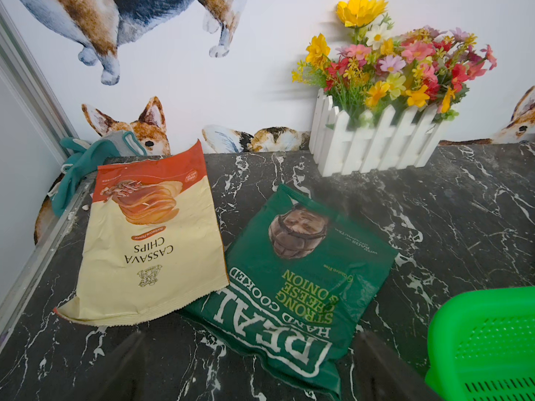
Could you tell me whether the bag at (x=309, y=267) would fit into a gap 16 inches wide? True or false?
true
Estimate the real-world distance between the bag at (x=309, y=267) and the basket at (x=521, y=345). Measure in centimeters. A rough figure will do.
20 centimeters
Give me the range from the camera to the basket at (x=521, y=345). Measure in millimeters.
232 millimeters
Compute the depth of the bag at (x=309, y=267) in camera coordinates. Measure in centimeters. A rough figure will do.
30 centimeters
